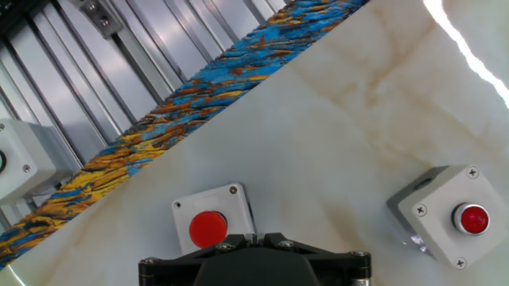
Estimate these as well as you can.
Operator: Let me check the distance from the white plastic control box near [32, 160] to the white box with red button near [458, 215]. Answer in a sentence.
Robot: The direct distance between the white plastic control box near [32, 160] and the white box with red button near [458, 215] works out to 420 mm.
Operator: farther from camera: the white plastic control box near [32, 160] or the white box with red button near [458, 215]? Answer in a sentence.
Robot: For the white plastic control box near [32, 160] versus the white box with red button near [458, 215], the deeper object is the white plastic control box.
